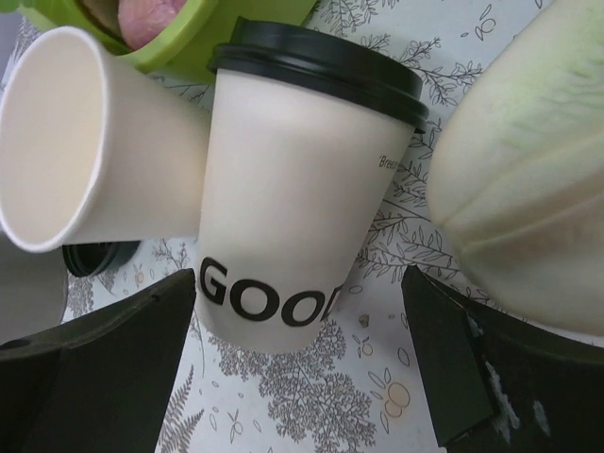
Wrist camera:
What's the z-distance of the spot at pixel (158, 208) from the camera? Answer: That's 0.154 m.
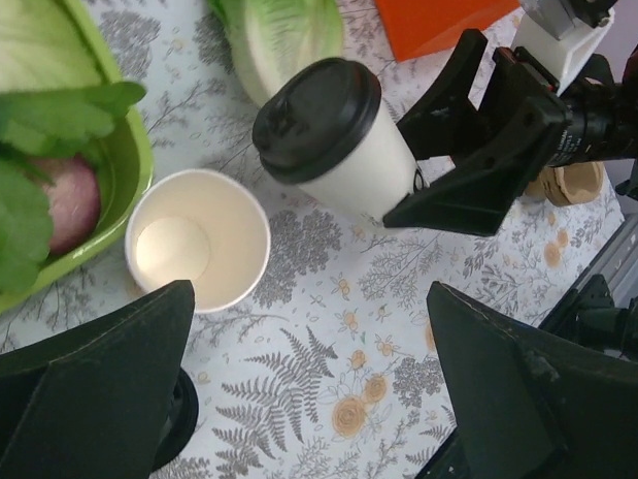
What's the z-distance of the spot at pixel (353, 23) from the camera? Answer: That's 0.459 m.
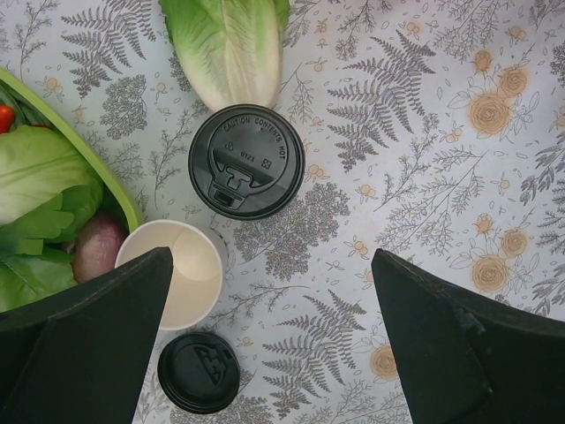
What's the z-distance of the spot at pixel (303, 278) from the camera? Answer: That's 0.380 m.
